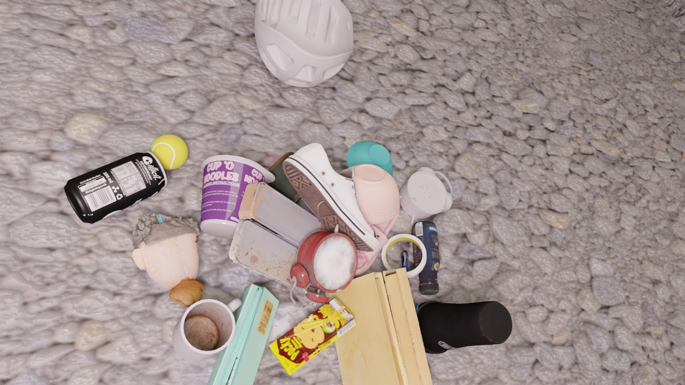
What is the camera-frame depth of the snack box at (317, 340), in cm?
87.4
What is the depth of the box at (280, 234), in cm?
89.8
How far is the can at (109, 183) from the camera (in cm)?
83.8
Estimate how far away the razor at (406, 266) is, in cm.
103.6
